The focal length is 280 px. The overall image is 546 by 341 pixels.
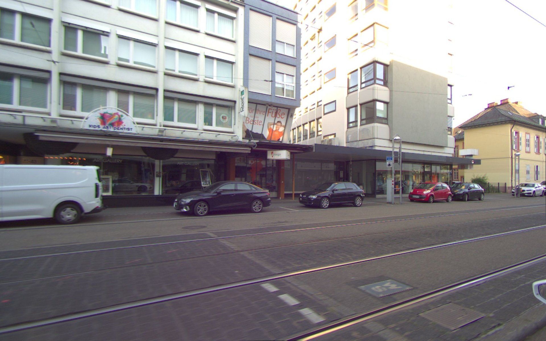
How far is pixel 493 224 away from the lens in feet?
28.5

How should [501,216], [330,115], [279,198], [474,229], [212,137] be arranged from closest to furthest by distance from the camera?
[474,229] → [501,216] → [212,137] → [279,198] → [330,115]

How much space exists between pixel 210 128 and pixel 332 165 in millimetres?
12158

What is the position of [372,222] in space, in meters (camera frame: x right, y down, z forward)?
(3.09, 1.53, 8.89)

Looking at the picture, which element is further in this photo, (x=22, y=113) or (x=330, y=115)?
(x=330, y=115)

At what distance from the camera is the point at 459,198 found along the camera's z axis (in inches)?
908

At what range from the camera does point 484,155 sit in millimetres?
38163

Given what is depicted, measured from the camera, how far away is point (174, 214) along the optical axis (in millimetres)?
11453

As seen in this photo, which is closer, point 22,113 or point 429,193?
point 22,113

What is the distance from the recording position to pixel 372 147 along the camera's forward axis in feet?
68.9

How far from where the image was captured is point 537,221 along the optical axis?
9.43m

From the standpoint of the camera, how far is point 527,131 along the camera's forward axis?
39.7 m

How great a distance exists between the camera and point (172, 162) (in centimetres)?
2630

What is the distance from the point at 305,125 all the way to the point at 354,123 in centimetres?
864

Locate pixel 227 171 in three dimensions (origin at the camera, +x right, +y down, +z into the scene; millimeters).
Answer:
(-3233, -87, 19019)

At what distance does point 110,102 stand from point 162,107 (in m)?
2.52

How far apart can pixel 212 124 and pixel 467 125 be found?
127ft

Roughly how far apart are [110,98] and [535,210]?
20984 millimetres

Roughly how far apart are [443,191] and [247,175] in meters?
15.5

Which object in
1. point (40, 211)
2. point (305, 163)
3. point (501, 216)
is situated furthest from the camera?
point (305, 163)

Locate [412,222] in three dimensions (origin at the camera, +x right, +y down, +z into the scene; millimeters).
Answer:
(4373, 1539, 8934)

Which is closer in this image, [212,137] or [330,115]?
[212,137]

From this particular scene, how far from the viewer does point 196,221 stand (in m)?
9.78
